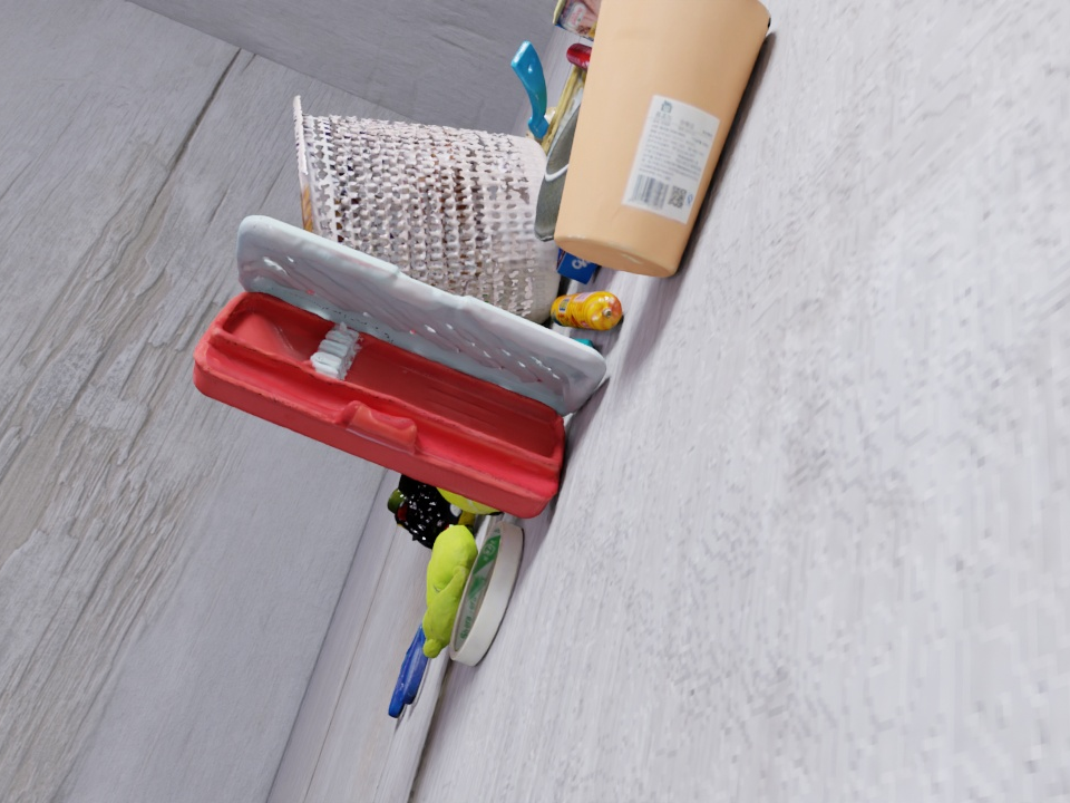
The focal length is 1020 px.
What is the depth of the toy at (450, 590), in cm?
69.4
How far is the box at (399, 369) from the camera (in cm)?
53.4
